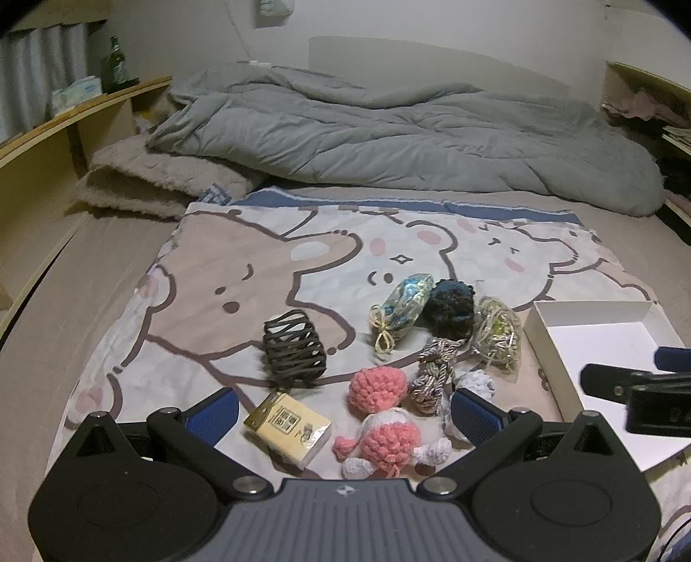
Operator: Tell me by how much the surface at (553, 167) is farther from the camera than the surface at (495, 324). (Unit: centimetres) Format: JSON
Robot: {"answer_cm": 39.4}
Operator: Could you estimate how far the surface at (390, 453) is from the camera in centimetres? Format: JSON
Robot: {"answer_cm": 26.7}
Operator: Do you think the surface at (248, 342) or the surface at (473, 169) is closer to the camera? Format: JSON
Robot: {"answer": "surface at (248, 342)"}
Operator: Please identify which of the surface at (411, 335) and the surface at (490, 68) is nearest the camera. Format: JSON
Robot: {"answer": "surface at (411, 335)"}
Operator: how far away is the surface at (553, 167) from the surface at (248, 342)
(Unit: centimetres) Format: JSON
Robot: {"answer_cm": 98.1}
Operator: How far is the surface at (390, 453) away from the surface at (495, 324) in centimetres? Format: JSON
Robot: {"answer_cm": 21.3}
